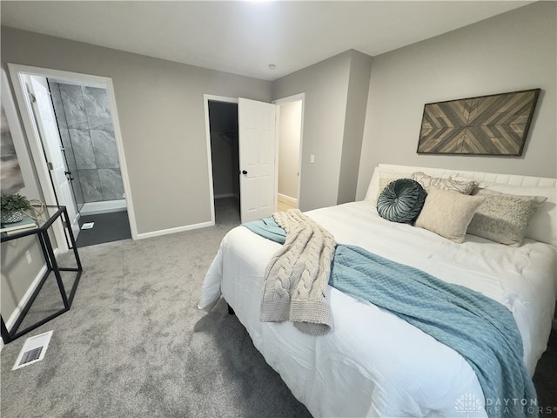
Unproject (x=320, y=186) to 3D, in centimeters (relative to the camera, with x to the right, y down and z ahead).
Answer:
(61, -32, 320)

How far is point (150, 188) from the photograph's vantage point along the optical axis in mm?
3123

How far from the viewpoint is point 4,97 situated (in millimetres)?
2131

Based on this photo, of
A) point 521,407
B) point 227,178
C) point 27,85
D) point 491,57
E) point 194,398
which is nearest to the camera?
point 521,407

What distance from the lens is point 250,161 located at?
12.0 feet

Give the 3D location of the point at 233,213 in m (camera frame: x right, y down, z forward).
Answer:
(-0.90, 0.10, 4.45)

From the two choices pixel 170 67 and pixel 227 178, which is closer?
pixel 170 67

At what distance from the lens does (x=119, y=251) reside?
282 centimetres

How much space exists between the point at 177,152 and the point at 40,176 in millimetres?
1463

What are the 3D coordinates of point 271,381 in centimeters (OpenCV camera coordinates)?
(-4, 103, 132)

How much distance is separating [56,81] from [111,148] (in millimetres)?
1236

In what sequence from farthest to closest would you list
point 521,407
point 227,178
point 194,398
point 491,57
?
point 227,178 → point 491,57 → point 194,398 → point 521,407

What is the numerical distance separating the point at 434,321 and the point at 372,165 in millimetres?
2418

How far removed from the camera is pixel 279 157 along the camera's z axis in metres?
5.46

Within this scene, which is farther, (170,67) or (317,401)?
(170,67)

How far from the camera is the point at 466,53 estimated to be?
79.4 inches

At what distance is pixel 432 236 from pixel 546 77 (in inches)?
58.0

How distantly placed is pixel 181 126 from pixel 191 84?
60 centimetres

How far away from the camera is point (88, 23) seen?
2.05m

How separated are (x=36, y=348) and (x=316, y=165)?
126 inches

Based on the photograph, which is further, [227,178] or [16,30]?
[227,178]

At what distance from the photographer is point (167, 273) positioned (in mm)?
2389

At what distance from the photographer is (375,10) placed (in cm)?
181
